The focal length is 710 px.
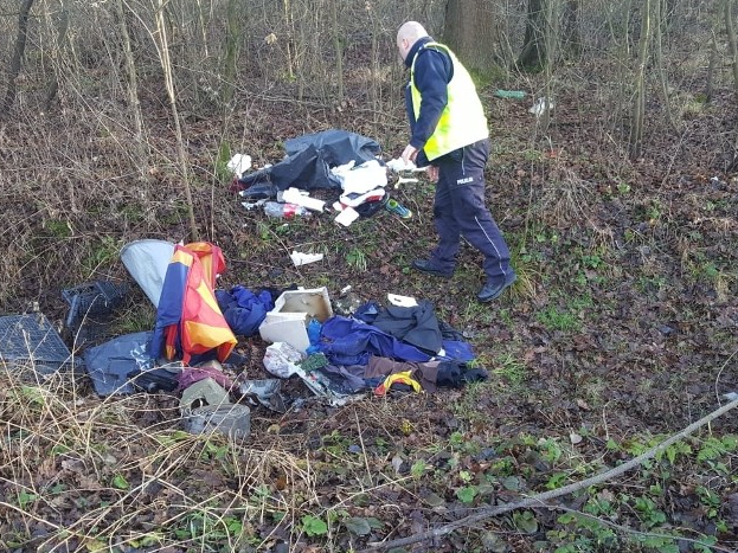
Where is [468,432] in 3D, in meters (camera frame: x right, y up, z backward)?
(0.57, -0.89, -4.03)

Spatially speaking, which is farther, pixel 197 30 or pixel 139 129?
pixel 197 30

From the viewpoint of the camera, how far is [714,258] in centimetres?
591

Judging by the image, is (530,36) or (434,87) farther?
(530,36)

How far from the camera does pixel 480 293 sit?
18.7ft

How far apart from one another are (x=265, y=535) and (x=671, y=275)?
167 inches

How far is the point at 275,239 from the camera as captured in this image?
6377 millimetres

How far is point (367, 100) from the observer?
8844mm

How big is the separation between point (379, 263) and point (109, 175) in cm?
263

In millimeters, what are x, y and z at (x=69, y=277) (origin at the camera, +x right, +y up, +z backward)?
(-2539, -10, -6102)

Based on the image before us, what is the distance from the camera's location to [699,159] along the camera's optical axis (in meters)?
7.25

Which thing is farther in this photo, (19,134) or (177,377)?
(19,134)

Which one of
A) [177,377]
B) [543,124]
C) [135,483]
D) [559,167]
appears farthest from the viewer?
[543,124]

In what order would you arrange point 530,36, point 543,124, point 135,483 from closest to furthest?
1. point 135,483
2. point 543,124
3. point 530,36

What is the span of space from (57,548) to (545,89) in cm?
687

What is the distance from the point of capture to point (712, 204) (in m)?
6.36

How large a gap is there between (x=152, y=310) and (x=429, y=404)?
8.22 ft

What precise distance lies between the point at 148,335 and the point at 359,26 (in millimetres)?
7540

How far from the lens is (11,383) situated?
3639 mm

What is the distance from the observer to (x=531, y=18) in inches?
405

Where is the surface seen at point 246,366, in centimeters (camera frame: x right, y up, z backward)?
(-87, -64, -507)

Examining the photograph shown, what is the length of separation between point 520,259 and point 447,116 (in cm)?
145

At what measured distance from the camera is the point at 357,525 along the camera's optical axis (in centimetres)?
302
